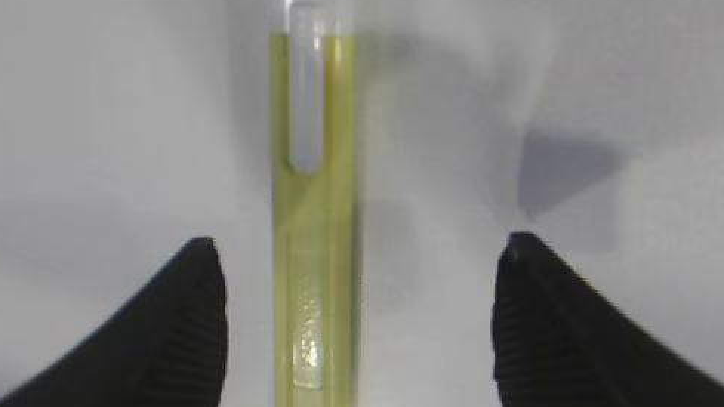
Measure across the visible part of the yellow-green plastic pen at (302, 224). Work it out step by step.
Real size ~ 1.6 cm
Endpoints: (274, 224), (354, 224)
Apparent size = 354 - 274 = 80 px
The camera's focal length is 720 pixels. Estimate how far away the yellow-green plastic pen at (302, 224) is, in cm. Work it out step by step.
Distance = focal length * real size / apparent size = 720 * 1.6 / 80 = 14.4 cm
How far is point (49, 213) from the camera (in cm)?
15.9
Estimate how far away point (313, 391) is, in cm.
15.7
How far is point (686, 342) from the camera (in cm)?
13.9
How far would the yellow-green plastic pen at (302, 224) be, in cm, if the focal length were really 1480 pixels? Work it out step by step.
Distance = focal length * real size / apparent size = 1480 * 1.6 / 80 = 29.6 cm
